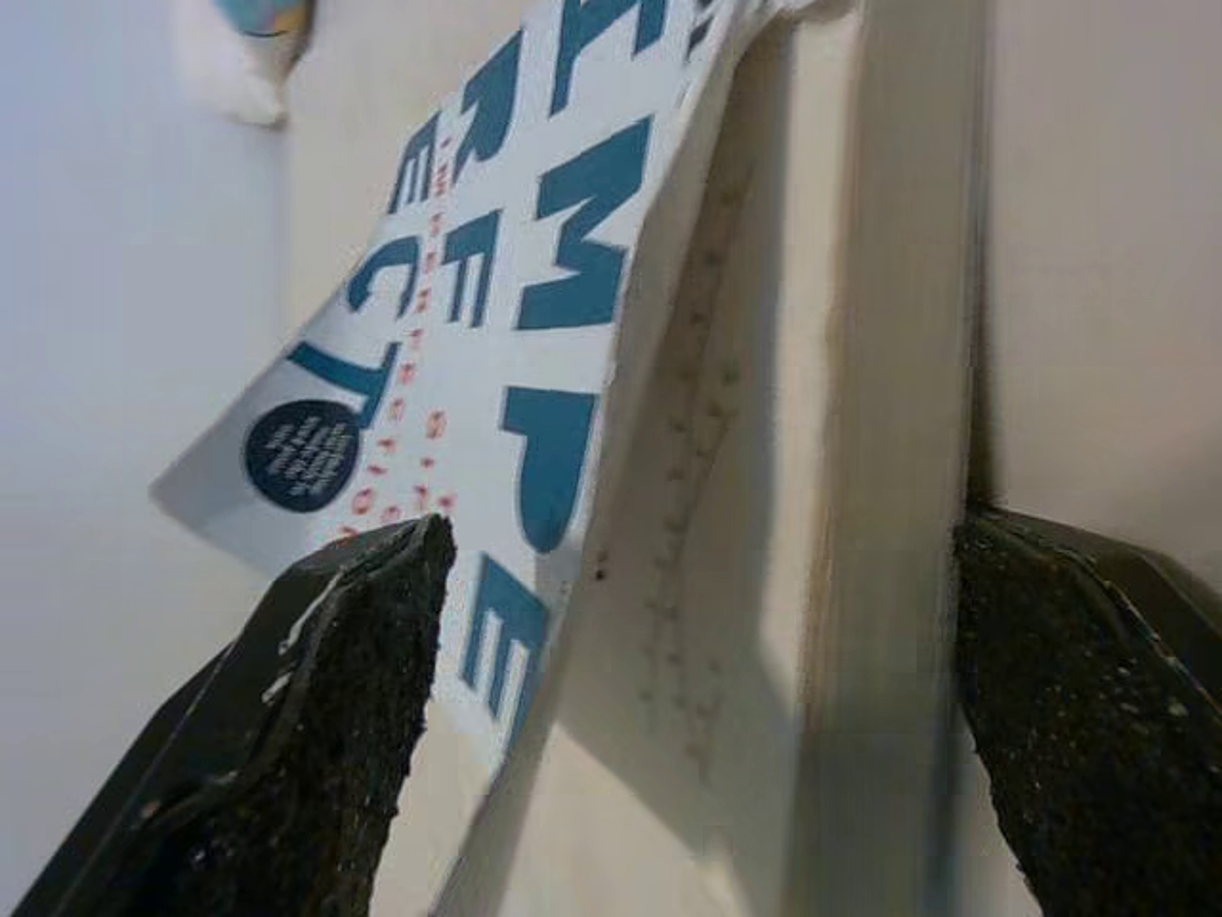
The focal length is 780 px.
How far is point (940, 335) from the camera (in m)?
0.095
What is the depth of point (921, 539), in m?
0.096
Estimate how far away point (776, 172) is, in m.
0.093
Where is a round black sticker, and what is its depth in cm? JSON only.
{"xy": [302, 444], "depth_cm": 20.8}
